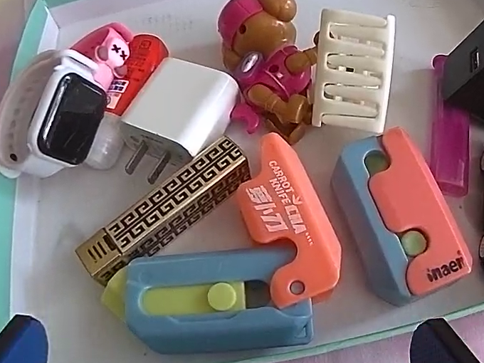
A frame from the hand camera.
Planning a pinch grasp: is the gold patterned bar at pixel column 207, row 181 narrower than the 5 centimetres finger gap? Yes
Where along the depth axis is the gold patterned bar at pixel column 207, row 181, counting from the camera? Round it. 18 centimetres
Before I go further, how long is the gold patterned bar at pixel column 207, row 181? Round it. 8 centimetres
